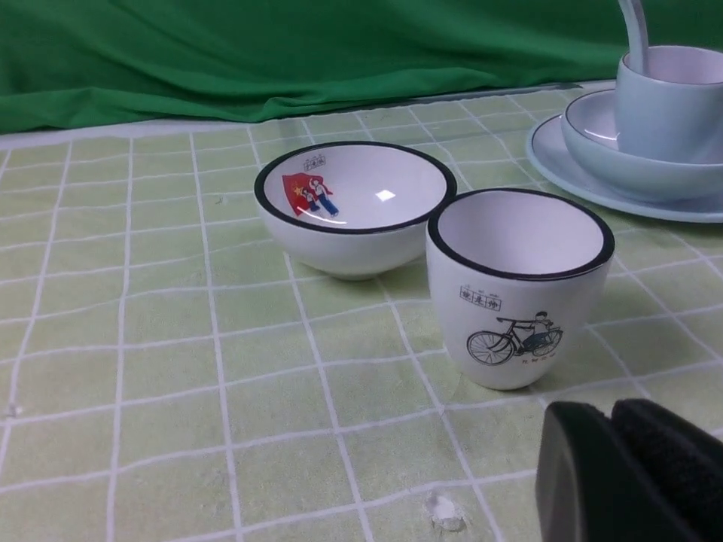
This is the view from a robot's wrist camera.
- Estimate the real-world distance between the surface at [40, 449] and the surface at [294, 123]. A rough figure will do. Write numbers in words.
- Thirty-six centimetres.
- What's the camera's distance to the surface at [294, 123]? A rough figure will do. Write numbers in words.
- Fifty-seven centimetres.
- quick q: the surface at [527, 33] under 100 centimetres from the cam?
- Yes.
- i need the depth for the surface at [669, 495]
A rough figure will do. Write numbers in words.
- Nine centimetres.
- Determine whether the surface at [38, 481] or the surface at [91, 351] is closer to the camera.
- The surface at [38, 481].
